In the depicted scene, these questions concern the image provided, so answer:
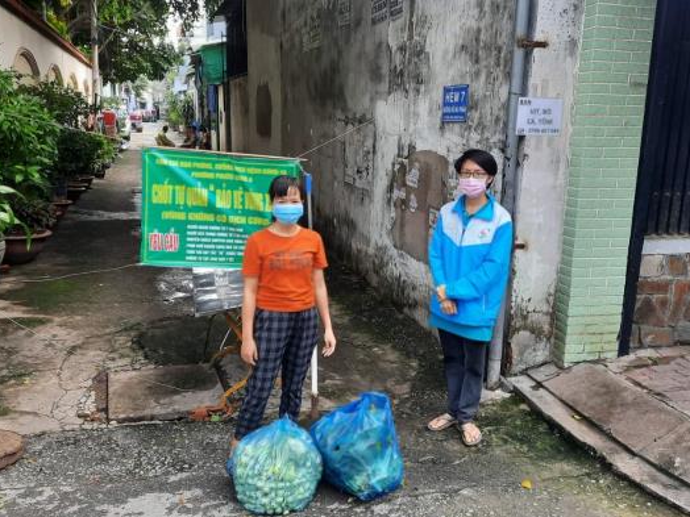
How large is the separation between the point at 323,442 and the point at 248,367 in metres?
1.78

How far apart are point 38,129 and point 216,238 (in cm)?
386

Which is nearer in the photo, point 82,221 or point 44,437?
point 44,437

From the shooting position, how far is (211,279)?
4516mm

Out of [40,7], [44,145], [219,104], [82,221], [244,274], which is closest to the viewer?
[244,274]

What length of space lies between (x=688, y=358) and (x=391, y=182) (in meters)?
3.12

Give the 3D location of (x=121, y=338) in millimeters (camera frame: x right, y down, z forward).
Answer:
(-1931, 696, 5590)

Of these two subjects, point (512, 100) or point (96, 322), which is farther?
point (96, 322)

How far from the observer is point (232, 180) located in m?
4.22

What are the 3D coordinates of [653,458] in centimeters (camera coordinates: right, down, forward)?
(174, 113, 350)

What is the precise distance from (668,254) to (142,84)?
208 feet

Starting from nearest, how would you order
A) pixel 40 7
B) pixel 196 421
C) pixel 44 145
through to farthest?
pixel 196 421 < pixel 44 145 < pixel 40 7

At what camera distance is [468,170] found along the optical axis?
3.59m

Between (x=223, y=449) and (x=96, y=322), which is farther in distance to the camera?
(x=96, y=322)

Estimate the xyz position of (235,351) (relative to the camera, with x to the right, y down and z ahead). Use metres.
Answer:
(-0.84, 0.72, 4.92)

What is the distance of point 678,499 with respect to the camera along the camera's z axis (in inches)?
126

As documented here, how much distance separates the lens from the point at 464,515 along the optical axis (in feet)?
10.4

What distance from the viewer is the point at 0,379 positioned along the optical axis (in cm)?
465

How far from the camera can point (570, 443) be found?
152 inches

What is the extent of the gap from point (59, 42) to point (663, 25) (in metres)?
16.2

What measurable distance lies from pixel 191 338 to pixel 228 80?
14313 mm

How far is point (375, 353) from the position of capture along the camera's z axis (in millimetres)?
5400

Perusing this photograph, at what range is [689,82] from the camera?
447cm
